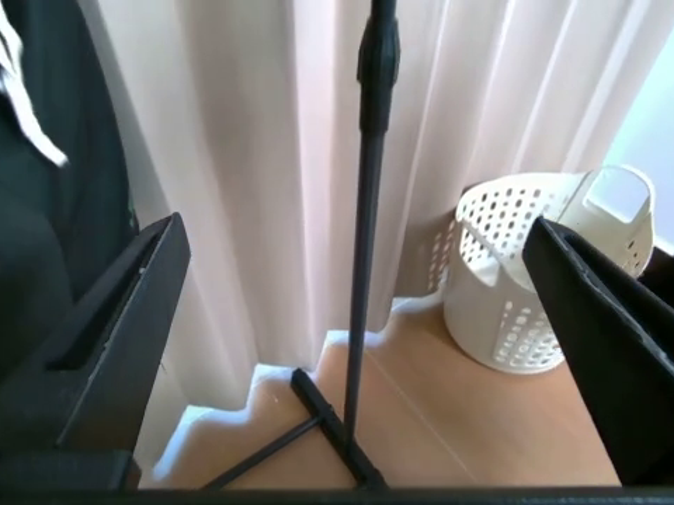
camera distance: pixel (x=198, y=138) less than pixel (x=671, y=225)?
yes
i need the depth for pixel (x=17, y=296)
Reply in plain English.
Around 9.5 in.
Q: distance between pixel (x=17, y=296) and pixel (x=159, y=150)? Reply in plain English.
Just about 12.1 in.
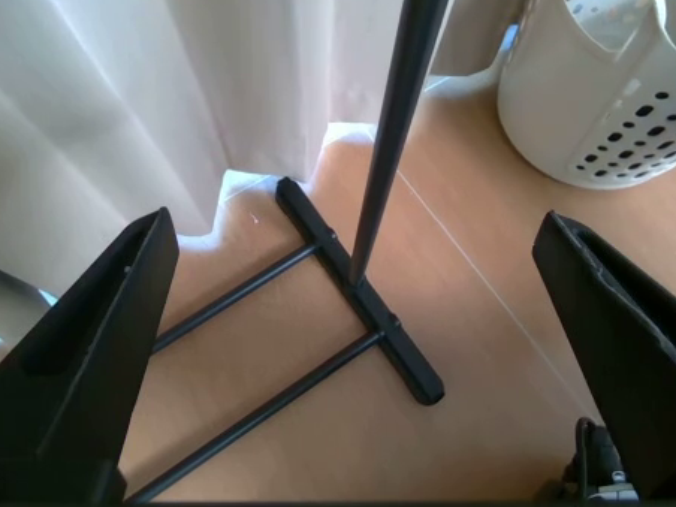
camera distance: pixel (x=17, y=42) less than pixel (x=260, y=9)?
yes
i need the depth for pixel (x=254, y=175)
Reply in plain English.
Around 31.7 in.
Q: distance between pixel (x=397, y=115) and pixel (x=17, y=42)? Reply in plain English.
Just about 11.4 in.
